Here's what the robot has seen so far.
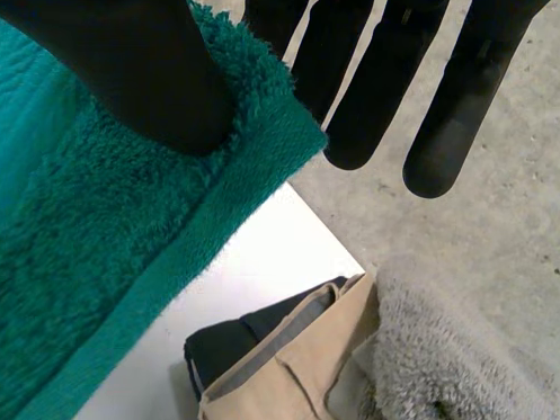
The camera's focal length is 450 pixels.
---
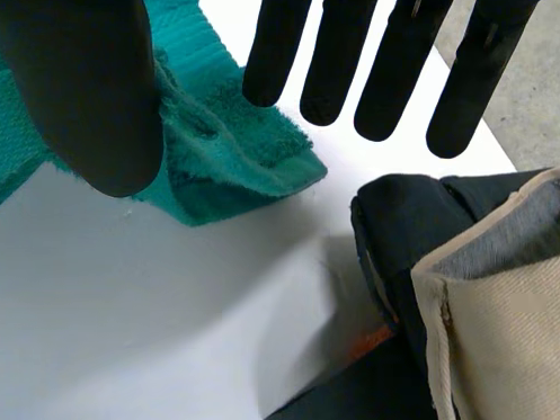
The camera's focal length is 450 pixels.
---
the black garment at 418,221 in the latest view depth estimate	0.168 m.
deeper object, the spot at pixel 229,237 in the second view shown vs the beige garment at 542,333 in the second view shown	The spot at pixel 229,237 in the second view shown.
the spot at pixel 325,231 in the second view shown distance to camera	0.217 m.
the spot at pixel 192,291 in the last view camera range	0.162 m.
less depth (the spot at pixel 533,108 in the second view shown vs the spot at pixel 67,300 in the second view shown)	The spot at pixel 67,300 in the second view shown.
